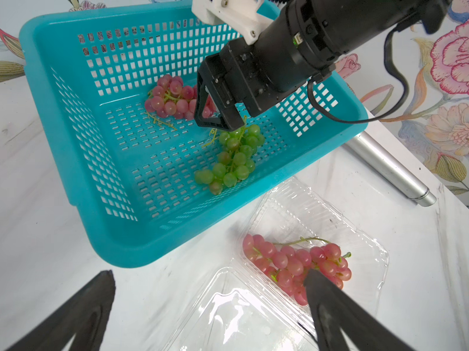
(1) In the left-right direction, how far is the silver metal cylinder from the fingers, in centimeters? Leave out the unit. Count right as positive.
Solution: 31.7
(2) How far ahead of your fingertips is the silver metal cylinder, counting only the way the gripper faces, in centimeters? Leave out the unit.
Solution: 25.1
